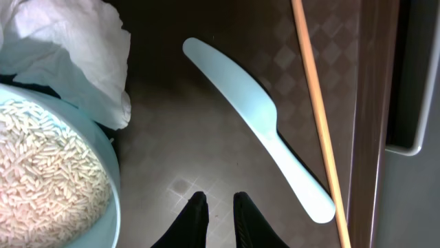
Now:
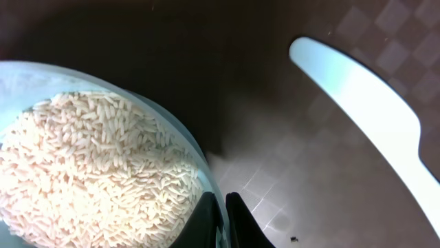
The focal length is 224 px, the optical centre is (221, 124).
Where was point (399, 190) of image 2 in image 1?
[271, 160]
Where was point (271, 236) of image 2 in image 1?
[173, 199]
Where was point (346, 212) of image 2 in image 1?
[233, 178]
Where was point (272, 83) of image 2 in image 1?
[170, 71]
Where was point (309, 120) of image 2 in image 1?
[200, 102]
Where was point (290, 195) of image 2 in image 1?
[188, 163]
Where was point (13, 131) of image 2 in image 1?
out of view
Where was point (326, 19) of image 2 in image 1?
[210, 26]
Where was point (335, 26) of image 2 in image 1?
[217, 32]
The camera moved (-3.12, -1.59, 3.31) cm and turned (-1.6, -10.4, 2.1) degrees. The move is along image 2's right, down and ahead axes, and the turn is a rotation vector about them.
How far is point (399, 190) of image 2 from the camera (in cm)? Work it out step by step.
Match in image 1: (271, 160)
Lens distortion: small
Corrected for the turn = (271, 160) rotated by (1.6, 10.4, -2.1) degrees = (317, 153)
Shift in x = 317 - 399 = -82 px
Pixels from centre = 317 - 221 = 96 px
Depth = (focal length * move right - pixels from centre * move ahead) / shift = (224 * (-3.12) - 96 * 3.31) / (-82) = (-698.88 - 317.76) / (-82) = -1016.64 / (-82) = 12.4 cm
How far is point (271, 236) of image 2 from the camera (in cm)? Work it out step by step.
Match in image 1: (173, 199)
Lens distortion: small
Corrected for the turn = (173, 199) rotated by (1.6, 10.4, -2.1) degrees = (217, 192)
Shift in x = 217 - 271 = -54 px
Pixels from centre = 217 - 221 = -4 px
Depth = (focal length * move right - pixels from centre * move ahead) / shift = (224 * (-3.12) - (-4) * 3.31) / (-54) = (-698.88 - (-13.24)) / (-54) = -685.64 / (-54) = 12.7 cm
